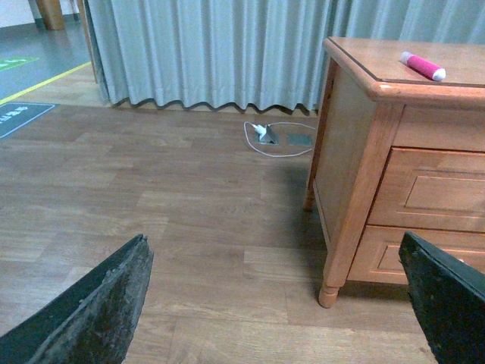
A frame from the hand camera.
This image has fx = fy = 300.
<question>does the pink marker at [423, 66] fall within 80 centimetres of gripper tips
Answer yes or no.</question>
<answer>Yes</answer>
